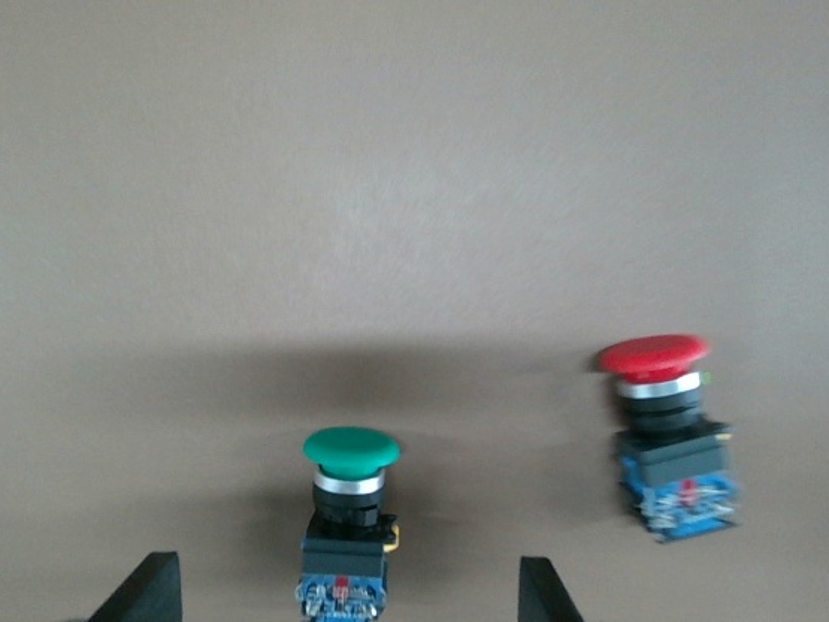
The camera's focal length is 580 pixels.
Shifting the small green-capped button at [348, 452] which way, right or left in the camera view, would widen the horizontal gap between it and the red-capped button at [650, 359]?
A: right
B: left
B
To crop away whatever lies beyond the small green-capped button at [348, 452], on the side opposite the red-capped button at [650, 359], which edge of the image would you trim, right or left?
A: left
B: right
A
